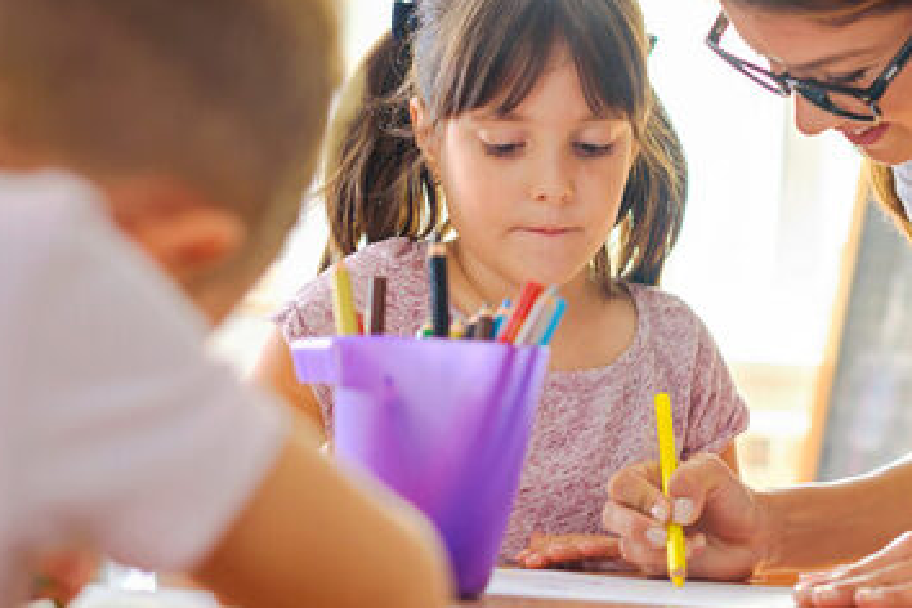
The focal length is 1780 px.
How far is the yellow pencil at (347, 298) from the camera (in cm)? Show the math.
Opposite edges: (337, 262), (351, 336)
Actual size across the line of sight ≈ 4.1 cm
Apparent size = sqrt((351 - 337)^2 + (336 - 262)^2) = 75 px
Depth = focal length * actual size / apparent size = 1780 * 4.1 / 75 = 97.3 cm
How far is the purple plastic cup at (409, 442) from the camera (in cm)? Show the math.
Opposite edges: (457, 339), (459, 598)
Actual size across the line of sight ≈ 13.3 cm
Apparent size = sqrt((459 - 457)^2 + (598 - 339)^2) = 259 px
Depth = focal length * actual size / apparent size = 1780 * 13.3 / 259 = 91.4 cm
